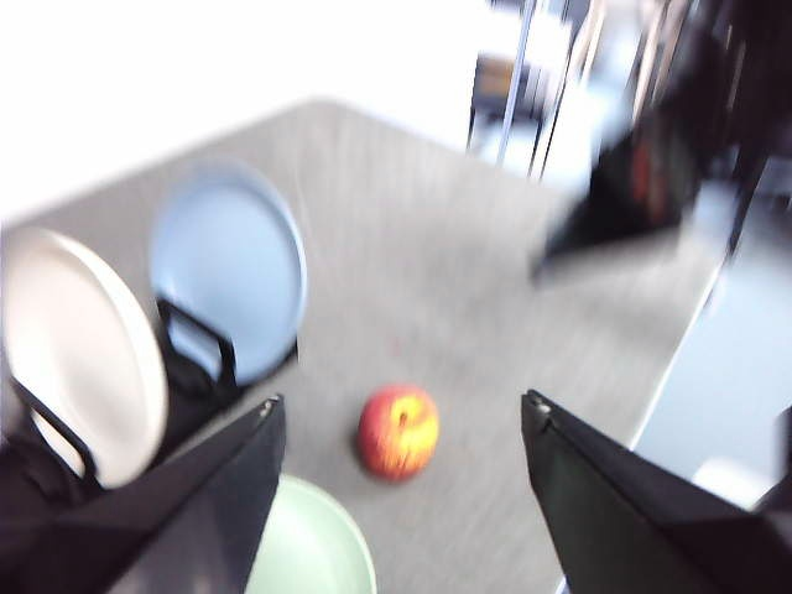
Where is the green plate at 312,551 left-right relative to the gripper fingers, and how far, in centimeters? left: 7.4 cm
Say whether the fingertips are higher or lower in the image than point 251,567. higher
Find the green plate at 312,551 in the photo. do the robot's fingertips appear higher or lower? higher
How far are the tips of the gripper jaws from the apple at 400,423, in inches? ~14.5 in
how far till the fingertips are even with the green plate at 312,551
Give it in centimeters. ~23.6 cm
